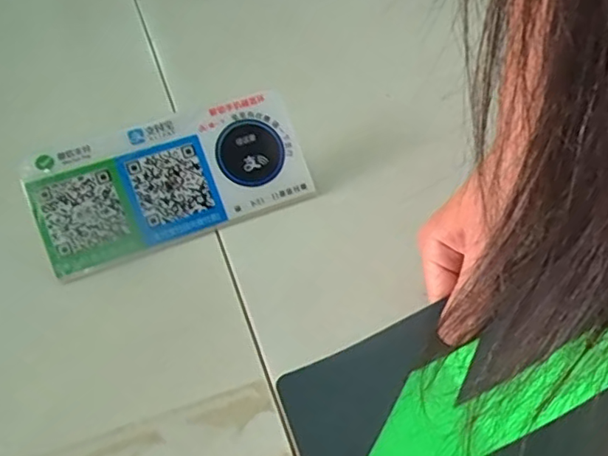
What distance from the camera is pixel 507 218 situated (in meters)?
0.302

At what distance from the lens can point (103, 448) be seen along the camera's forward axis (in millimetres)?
288

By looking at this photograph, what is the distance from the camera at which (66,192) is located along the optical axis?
0.395 meters

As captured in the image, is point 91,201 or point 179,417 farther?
point 91,201

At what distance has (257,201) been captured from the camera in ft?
1.394

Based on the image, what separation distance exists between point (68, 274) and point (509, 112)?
0.303 meters

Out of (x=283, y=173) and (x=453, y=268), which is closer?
(x=453, y=268)

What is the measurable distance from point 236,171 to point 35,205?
14.2 cm

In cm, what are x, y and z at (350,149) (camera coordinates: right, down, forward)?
(4.1, -7.0, 49.9)

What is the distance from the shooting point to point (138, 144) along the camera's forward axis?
0.410 m

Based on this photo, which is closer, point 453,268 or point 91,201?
point 453,268

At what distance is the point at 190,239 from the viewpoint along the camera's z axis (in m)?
0.411

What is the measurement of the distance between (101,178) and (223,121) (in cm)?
9.9

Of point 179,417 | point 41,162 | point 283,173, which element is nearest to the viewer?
point 179,417

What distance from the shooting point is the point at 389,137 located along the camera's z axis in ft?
1.715

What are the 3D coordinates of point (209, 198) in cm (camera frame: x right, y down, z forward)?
(-7.0, -2.2, 41.7)

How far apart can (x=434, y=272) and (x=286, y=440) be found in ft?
0.397

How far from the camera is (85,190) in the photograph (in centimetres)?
39.8

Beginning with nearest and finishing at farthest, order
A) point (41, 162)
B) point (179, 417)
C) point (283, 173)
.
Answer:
point (179, 417) < point (41, 162) < point (283, 173)

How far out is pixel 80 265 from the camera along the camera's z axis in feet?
1.275

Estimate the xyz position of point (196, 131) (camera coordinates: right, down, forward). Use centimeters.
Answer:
(-8.1, -7.2, 42.1)

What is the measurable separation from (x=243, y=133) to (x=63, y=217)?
0.143 metres

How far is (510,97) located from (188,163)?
0.227 m
